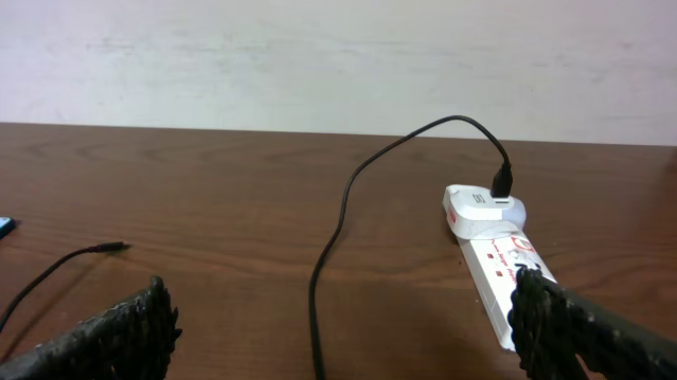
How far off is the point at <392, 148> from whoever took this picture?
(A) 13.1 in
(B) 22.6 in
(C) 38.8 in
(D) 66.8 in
(B) 22.6 in
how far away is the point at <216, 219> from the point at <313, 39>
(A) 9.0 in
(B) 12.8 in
(B) 12.8 in
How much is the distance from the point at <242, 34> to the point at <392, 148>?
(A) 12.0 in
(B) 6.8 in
(A) 12.0 in
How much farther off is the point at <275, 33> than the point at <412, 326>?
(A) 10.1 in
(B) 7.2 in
(A) 10.1 in
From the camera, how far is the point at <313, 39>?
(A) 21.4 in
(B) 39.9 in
(A) 21.4 in
